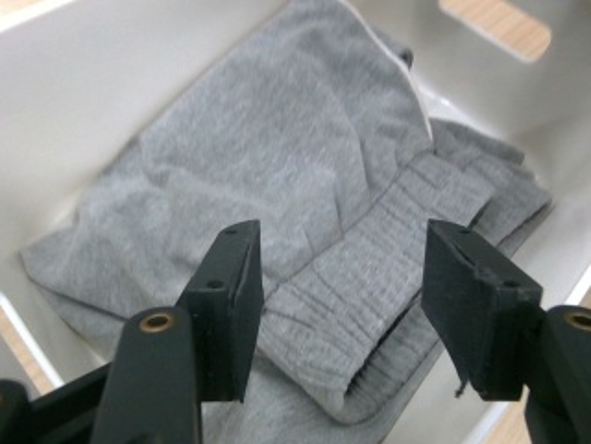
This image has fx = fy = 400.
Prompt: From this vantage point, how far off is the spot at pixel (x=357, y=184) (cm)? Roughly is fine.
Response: Approx. 20 cm.

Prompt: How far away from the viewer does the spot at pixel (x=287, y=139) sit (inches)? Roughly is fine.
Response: Approx. 8 in.

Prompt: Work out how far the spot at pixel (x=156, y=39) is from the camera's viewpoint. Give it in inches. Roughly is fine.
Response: Approx. 8 in.

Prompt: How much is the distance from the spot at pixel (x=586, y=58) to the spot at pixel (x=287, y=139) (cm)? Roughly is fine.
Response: Approx. 16 cm.

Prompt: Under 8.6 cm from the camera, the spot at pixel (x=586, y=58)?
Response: No.

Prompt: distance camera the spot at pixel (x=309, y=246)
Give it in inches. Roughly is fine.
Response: Approx. 7 in.

